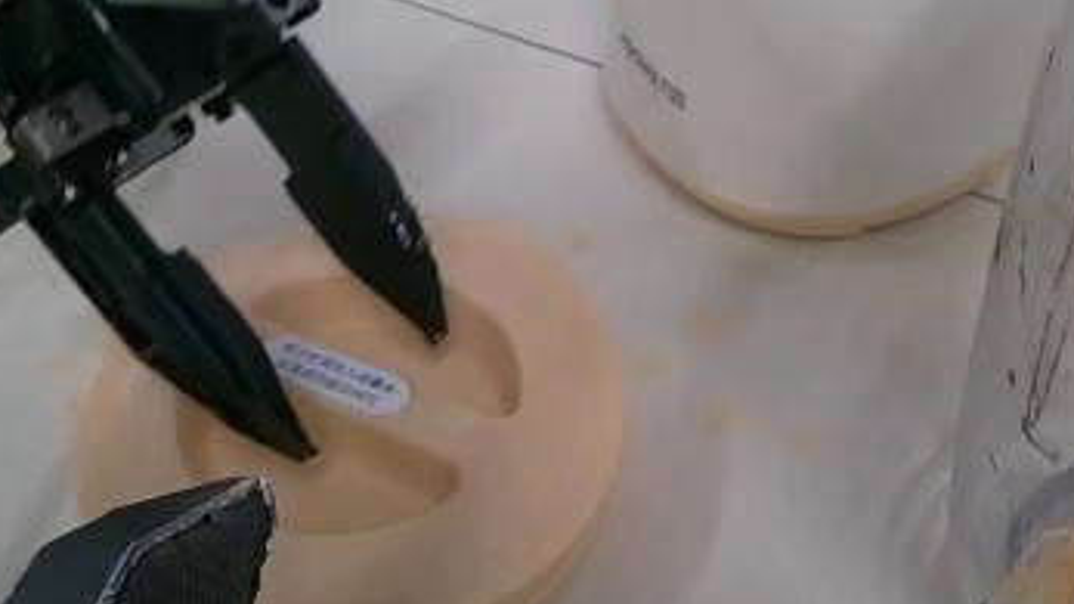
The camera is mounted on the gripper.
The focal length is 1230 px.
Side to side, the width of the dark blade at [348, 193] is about 23 millimetres.
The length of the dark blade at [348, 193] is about 78 millimetres.
